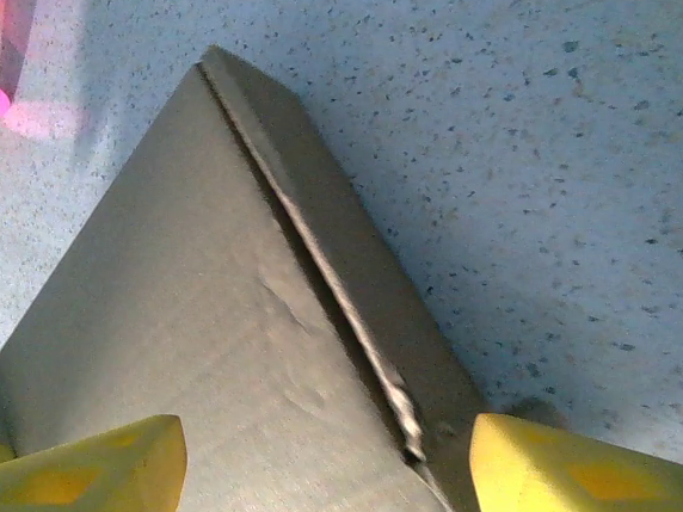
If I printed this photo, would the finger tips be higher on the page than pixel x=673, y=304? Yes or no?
no
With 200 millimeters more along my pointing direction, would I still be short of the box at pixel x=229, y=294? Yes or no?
no
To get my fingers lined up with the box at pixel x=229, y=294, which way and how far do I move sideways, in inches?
1.3 inches left
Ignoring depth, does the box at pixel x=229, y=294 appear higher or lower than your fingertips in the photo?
higher
